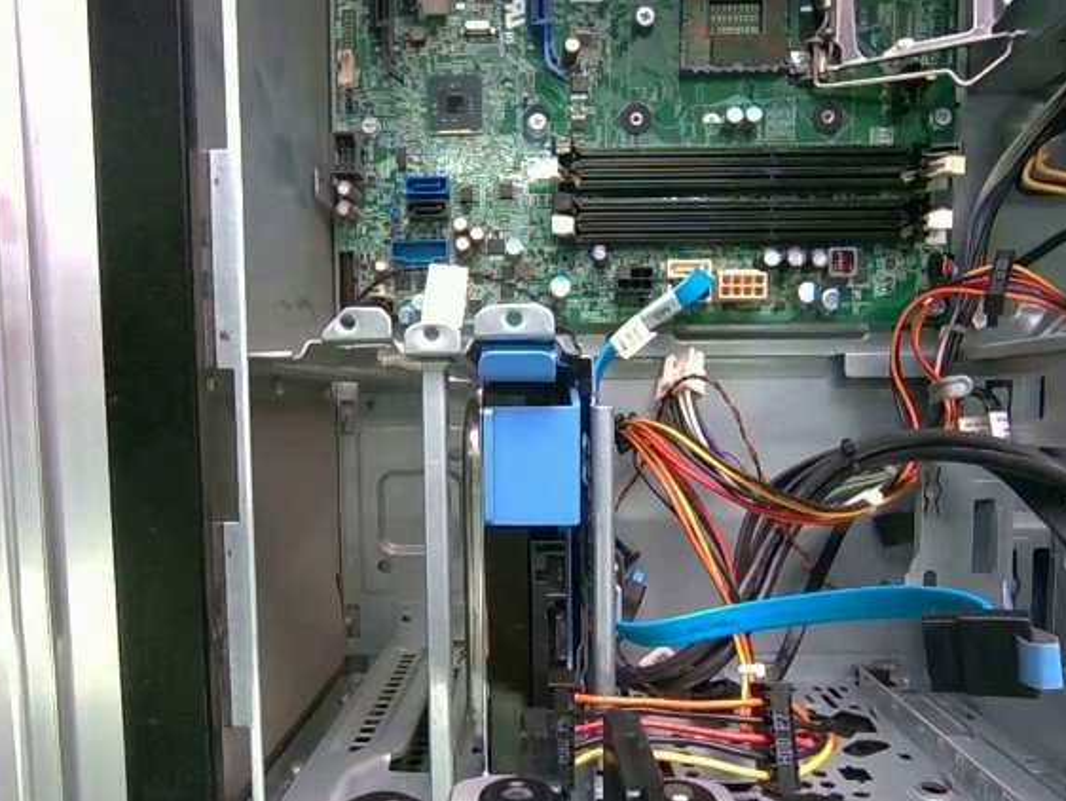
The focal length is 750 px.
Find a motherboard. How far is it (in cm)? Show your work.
Location: (588, 149)
Opposite edges: (330, 163), (934, 163)
Apparent span = 934 − 330 = 604 px
Physical span ≈ 23.2 cm
Distance = focal length × physical span / apparent span = 750 × 23.2 / 604 = 28.8 cm
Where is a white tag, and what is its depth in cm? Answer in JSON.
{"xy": [444, 298], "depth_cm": 24.5}
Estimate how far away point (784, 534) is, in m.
0.27
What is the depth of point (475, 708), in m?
0.18
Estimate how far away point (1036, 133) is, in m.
0.28
